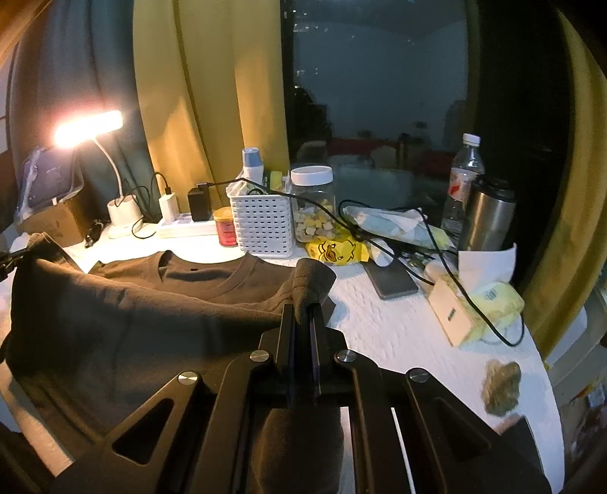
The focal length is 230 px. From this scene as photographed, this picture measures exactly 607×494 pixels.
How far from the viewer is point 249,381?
0.063 metres

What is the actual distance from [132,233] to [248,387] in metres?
0.581

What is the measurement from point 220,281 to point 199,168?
0.819 ft

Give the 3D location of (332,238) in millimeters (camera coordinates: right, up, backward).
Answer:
(54, 16, -370)

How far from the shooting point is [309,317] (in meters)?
0.107

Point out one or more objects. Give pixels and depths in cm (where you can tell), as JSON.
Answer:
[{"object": "water bottle", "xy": [464, 182]}, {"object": "steel mug", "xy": [488, 217], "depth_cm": 26.4}, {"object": "jar", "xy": [310, 208], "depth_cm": 35.5}, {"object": "white tabletop", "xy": [397, 322], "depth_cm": 26.9}, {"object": "white basket", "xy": [264, 223], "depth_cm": 36.5}]

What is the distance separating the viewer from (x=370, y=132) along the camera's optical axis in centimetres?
55.0

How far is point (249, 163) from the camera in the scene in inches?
14.19

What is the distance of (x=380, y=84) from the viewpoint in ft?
1.574

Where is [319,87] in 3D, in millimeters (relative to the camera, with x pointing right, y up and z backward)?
(49, 384, -464)

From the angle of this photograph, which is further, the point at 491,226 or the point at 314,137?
the point at 314,137

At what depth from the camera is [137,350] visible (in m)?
0.175

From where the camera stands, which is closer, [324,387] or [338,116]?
[324,387]

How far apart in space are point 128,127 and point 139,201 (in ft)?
0.663

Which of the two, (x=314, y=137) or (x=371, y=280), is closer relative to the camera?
(x=371, y=280)

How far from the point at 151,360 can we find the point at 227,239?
0.278 metres

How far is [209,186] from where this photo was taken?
1.452 feet

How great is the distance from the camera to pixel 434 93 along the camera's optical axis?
498mm
